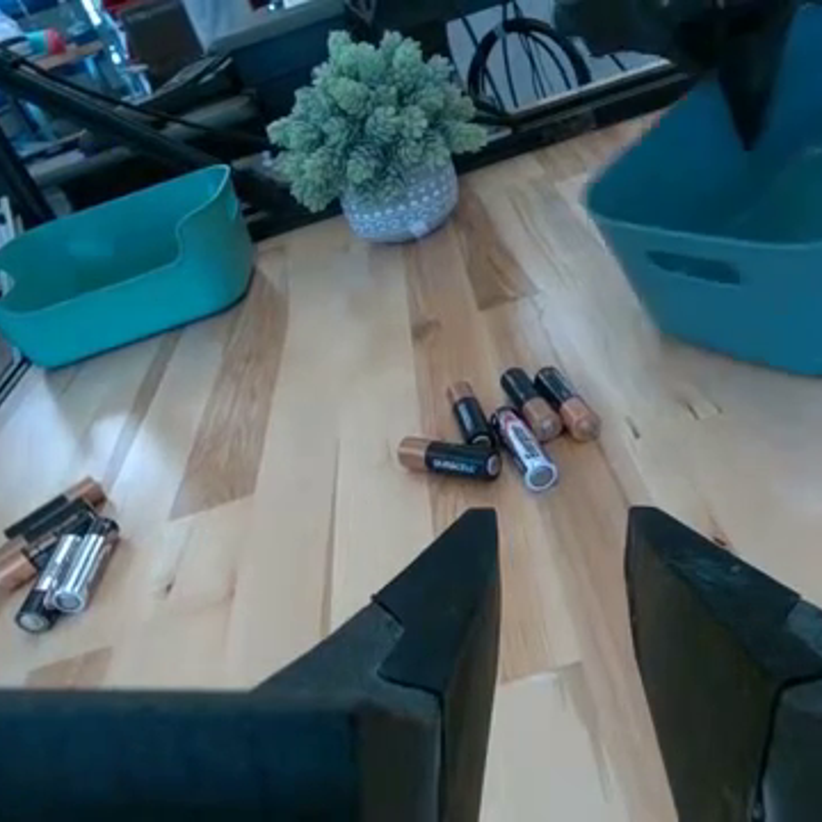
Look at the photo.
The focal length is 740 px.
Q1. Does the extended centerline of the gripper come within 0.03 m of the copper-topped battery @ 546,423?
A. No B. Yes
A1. A. No

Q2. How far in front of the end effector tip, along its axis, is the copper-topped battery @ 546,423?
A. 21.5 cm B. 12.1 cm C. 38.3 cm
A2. A. 21.5 cm

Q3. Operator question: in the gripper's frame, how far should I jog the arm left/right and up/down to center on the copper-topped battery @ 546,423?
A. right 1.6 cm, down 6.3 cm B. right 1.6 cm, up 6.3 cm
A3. A. right 1.6 cm, down 6.3 cm

